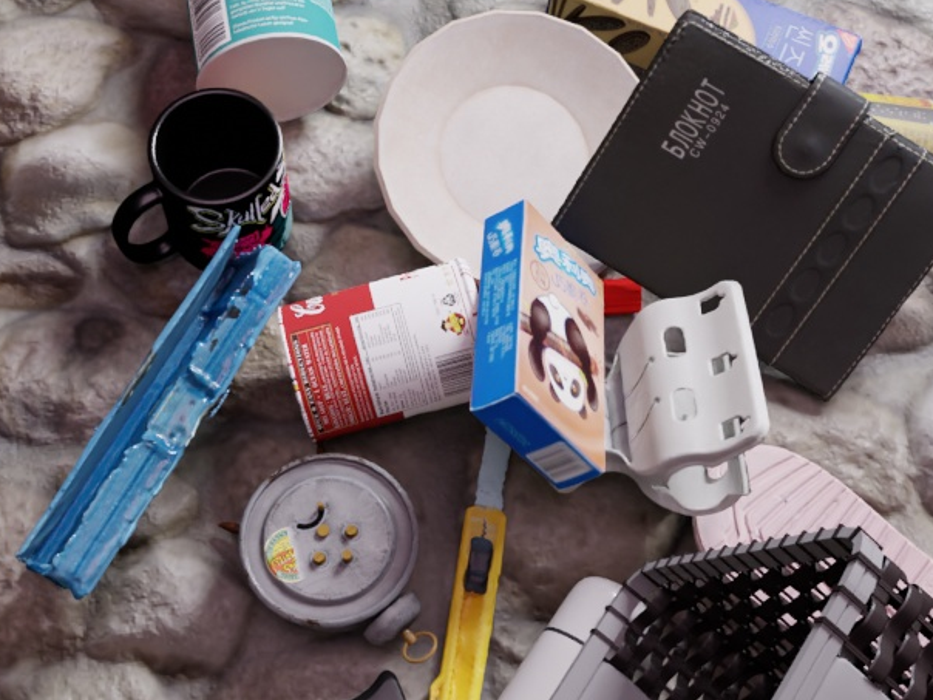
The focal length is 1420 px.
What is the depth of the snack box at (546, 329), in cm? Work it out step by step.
Endpoints: (539, 213), (539, 471)
Actual span ≈ 14.9 cm
Span in pixels = 471 - 213 = 258 px
Distance from the camera = focal length · actual span / span in pixels = 1420 · 14.9 / 258 = 82.0 cm
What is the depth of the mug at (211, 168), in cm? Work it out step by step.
Endpoints: (200, 89), (200, 270)
Actual span ≈ 11.4 cm
Span in pixels = 270 - 89 = 181 px
Distance from the camera = focal length · actual span / span in pixels = 1420 · 11.4 / 181 = 89.4 cm
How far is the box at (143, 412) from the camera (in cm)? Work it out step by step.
Endpoints: (270, 244), (51, 580)
Actual span ≈ 23.6 cm
Span in pixels = √((270 - 51)² + (580 - 244)²) = 401 px
Distance from the camera = focal length · actual span / span in pixels = 1420 · 23.6 / 401 = 83.6 cm
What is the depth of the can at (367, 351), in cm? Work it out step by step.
Endpoints: (290, 373), (475, 326)
Actual span ≈ 11.6 cm
Span in pixels = √((475 - 290)² + (373 - 326)²) = 191 px
Distance from the camera = focal length · actual span / span in pixels = 1420 · 11.6 / 191 = 86.2 cm
